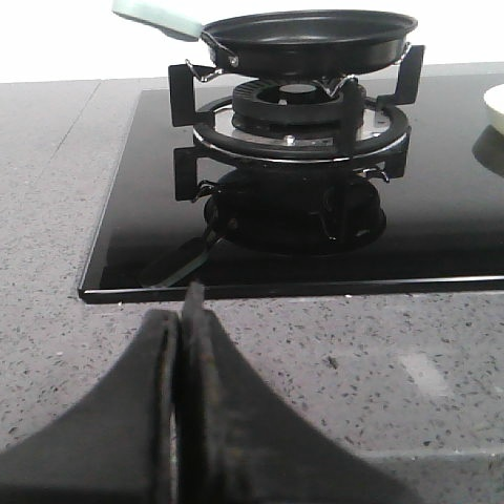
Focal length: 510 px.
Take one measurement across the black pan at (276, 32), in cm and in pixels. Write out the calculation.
Actual size ≈ 13.9 cm
Opposite edges: (210, 46), (405, 42)
Size in the image = √((405 - 210)² + (46 - 42)²) = 195 px
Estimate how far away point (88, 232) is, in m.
0.311
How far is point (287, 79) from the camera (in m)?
0.363
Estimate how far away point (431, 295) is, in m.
0.241
